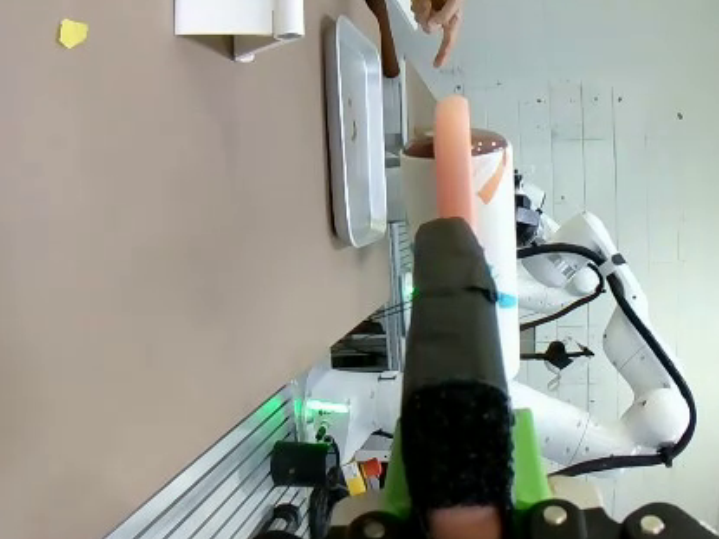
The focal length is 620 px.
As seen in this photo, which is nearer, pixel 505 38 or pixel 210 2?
pixel 210 2

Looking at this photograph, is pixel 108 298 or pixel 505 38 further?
pixel 505 38

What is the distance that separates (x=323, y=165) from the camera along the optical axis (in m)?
0.89

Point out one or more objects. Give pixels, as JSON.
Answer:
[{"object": "pink stick", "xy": [453, 156]}]

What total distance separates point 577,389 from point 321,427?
3438mm

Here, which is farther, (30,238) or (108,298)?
(108,298)

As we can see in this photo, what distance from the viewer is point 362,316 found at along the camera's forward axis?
1.11 meters

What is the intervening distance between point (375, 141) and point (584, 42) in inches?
135.94

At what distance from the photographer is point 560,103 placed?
408.0cm

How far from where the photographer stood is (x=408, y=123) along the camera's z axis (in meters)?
2.36

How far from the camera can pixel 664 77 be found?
3838 millimetres

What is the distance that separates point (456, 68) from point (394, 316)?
2558 millimetres

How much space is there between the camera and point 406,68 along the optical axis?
2437mm

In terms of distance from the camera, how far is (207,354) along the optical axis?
0.54 meters

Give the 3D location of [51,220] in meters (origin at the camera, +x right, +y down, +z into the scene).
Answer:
(-0.188, -0.030, 0.349)

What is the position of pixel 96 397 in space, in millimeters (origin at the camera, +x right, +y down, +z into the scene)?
(-176, 82, 385)

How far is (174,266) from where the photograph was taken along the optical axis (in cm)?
49.6

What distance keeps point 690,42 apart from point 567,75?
935mm
